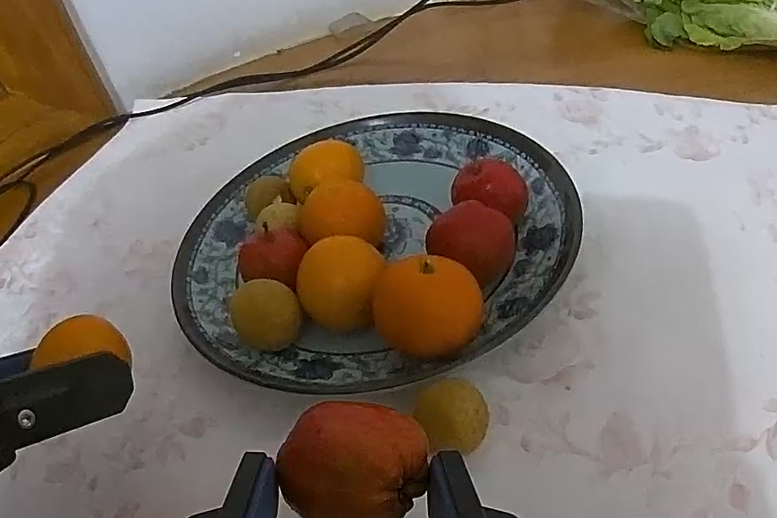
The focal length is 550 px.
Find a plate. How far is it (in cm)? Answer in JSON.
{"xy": [564, 228], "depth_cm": 19.9}
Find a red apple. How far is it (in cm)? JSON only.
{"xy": [355, 481], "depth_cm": 10.9}
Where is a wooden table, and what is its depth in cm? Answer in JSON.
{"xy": [533, 32], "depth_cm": 38.1}
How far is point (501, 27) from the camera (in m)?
0.399
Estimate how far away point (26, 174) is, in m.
0.451
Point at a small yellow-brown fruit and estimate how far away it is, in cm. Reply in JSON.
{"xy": [450, 412], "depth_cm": 15.7}
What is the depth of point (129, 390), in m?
0.152
